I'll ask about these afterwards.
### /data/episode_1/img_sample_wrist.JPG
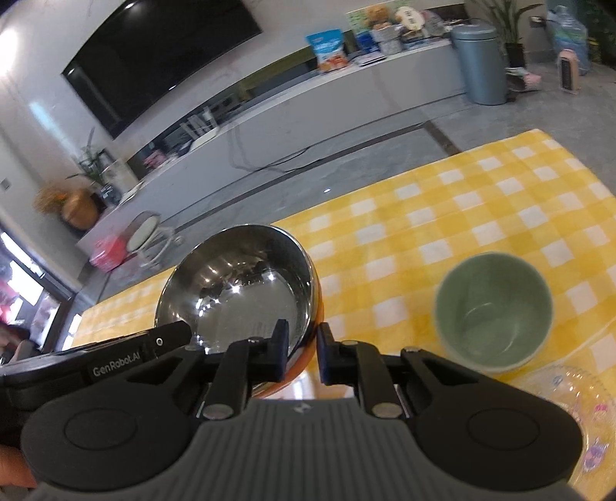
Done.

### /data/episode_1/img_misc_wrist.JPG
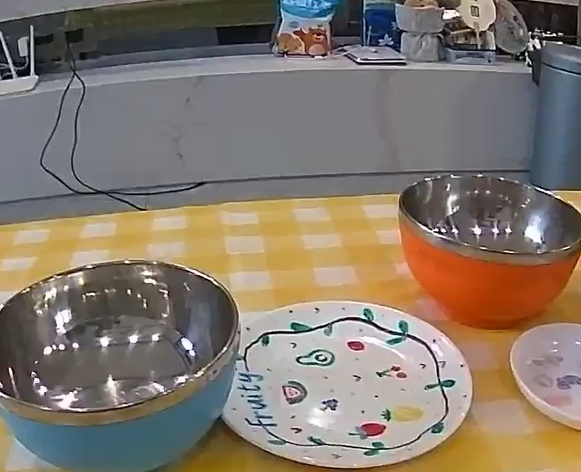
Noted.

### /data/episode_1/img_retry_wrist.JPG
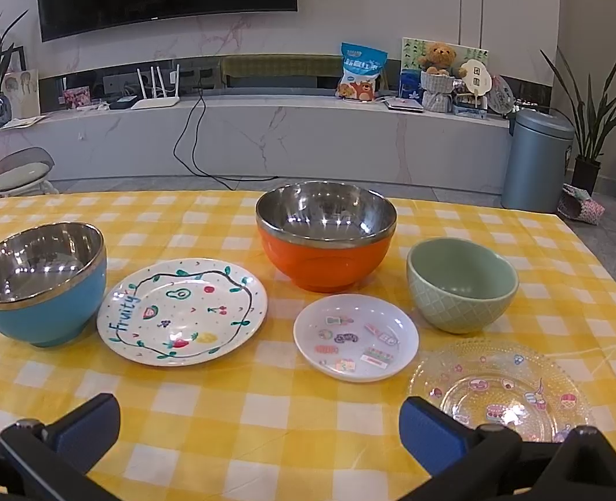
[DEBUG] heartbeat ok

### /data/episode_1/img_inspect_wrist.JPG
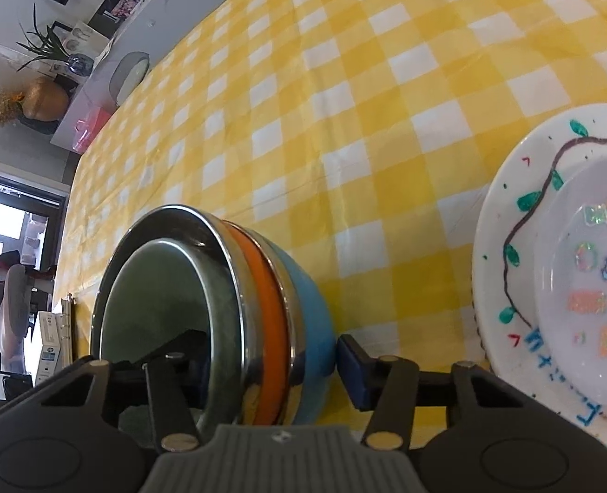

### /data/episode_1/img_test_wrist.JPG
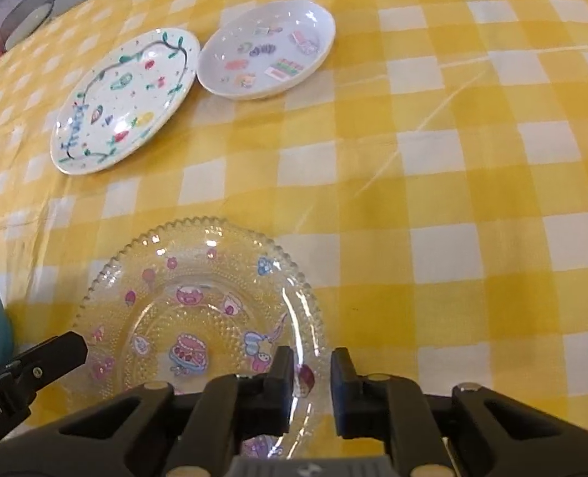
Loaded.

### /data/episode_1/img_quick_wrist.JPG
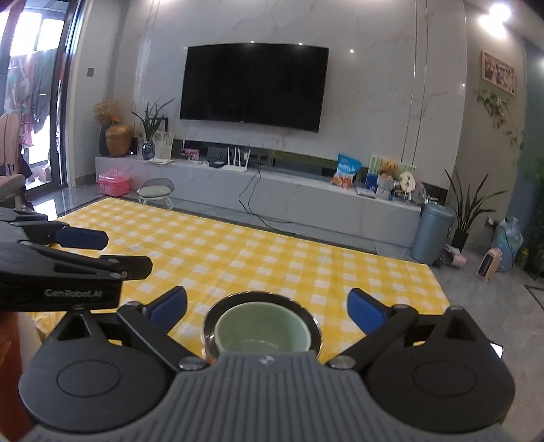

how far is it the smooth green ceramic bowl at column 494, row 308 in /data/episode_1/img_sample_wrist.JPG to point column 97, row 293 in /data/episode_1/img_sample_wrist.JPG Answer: 239 centimeters
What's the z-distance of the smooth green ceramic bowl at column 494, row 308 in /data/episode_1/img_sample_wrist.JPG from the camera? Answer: 21 centimeters
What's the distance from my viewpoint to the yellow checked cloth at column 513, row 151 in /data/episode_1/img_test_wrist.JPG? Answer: 19 centimeters
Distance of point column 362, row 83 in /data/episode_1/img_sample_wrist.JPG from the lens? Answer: 124 centimeters
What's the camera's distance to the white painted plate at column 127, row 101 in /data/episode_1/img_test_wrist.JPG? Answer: 30 centimeters
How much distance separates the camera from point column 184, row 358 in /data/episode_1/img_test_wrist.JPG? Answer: 18 centimeters
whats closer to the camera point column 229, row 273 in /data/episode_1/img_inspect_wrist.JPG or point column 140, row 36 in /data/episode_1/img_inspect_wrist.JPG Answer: point column 229, row 273 in /data/episode_1/img_inspect_wrist.JPG
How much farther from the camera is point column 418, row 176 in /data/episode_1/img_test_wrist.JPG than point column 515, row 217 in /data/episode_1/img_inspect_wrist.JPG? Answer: 7 centimeters
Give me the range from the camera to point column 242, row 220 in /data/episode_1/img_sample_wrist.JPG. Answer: 136 centimeters
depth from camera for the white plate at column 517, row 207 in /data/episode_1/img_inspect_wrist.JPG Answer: 13 centimeters
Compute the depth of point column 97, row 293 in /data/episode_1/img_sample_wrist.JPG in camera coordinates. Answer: 181 centimeters
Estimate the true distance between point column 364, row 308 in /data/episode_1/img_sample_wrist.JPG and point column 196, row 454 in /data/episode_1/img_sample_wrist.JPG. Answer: 26 centimeters
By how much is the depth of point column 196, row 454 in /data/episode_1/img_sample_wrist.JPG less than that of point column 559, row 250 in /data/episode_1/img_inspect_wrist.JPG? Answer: 7 centimeters
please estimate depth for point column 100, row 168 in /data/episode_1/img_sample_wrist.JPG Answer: 169 centimeters
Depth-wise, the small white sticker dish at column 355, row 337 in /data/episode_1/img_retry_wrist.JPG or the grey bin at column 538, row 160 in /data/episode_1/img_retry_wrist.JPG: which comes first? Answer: the small white sticker dish
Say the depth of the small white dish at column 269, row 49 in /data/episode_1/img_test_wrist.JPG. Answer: 27 centimeters
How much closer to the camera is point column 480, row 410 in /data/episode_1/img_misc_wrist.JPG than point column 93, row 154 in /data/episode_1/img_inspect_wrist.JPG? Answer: 25 centimeters
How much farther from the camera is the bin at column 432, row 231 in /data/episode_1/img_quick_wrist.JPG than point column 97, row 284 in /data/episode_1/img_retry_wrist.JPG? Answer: 116 centimeters
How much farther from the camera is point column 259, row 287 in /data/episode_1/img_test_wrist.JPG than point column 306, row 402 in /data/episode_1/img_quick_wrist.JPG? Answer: 13 centimeters
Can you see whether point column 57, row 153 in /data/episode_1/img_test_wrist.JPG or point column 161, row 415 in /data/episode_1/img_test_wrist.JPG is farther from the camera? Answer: point column 57, row 153 in /data/episode_1/img_test_wrist.JPG
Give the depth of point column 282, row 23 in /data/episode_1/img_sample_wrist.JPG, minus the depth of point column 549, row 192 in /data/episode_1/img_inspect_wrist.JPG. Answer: 106 centimeters
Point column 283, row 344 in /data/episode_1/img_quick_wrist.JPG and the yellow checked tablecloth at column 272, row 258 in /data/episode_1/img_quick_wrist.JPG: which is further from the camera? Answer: the yellow checked tablecloth at column 272, row 258 in /data/episode_1/img_quick_wrist.JPG
